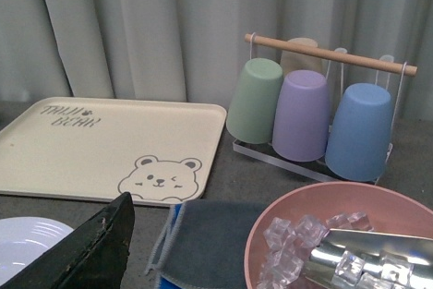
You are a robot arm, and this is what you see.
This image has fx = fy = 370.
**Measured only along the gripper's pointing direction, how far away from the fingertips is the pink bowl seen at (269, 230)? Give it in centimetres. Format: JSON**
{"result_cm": 17.7}

